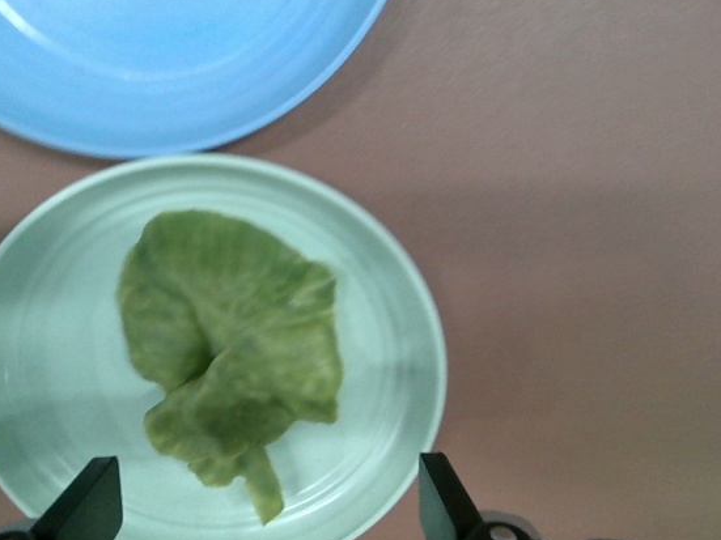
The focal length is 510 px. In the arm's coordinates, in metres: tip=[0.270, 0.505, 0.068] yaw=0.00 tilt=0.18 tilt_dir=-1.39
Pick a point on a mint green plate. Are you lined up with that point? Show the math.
Mint green plate: at (407, 340)
Where the gripper would land: (273, 394)
Error right in the image ≈ 0.057 m
Error up in the image ≈ 0.015 m
Image right, in the arm's axes = (cos(yaw), sin(yaw)) = (cos(0.00), sin(0.00)) = (1.000, 0.000)
Image up, in the arm's axes = (-sin(yaw), cos(yaw)) = (0.000, 1.000)
Move = error right · image right + error up · image up = 0.057 · (1.000, 0.000) + 0.015 · (0.000, 1.000) = (0.057, 0.015) m
Target = tip + move = (0.270, 0.505) + (0.057, 0.015) = (0.327, 0.520) m
Length of the move = √(0.057² + 0.015²) = 0.059 m
Lined up (within 0.02 m)? 0.059 ≥ 0.02, so no
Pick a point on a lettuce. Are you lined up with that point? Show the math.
Lettuce: at (230, 354)
Where the gripper would land: (273, 394)
Error right in the image ≈ -0.016 m
Error up in the image ≈ 0.019 m
Image right, in the arm's axes = (cos(yaw), sin(yaw)) = (cos(0.00), sin(0.00)) = (1.000, 0.000)
Image up, in the arm's axes = (-sin(yaw), cos(yaw)) = (0.000, 1.000)
Move = error right · image right + error up · image up = -0.016 · (1.000, 0.000) + 0.019 · (0.000, 1.000) = (-0.016, 0.019) m
Target = tip + move = (0.270, 0.505) + (-0.016, 0.019) = (0.254, 0.524) m
Length of the move = √((-0.016)² + 0.019²) = 0.025 m
Lined up (within 0.02 m)? 0.025 ≥ 0.02, so no
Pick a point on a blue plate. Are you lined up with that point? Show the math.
Blue plate: at (134, 39)
Where the gripper would land: (273, 394)
Error right in the image ≈ -0.051 m
Error up in the image ≈ 0.136 m
Image right, in the arm's axes = (cos(yaw), sin(yaw)) = (cos(0.00), sin(0.00)) = (1.000, 0.000)
Image up, in the arm's axes = (-sin(yaw), cos(yaw)) = (0.000, 1.000)
Move = error right · image right + error up · image up = -0.051 · (1.000, 0.000) + 0.136 · (0.000, 1.000) = (-0.051, 0.136) m
Target = tip + move = (0.270, 0.505) + (-0.051, 0.136) = (0.219, 0.641) m
Length of the move = √((-0.051)² + 0.136²) = 0.145 m
Lined up (within 0.02 m)? 0.145 ≥ 0.02, so no
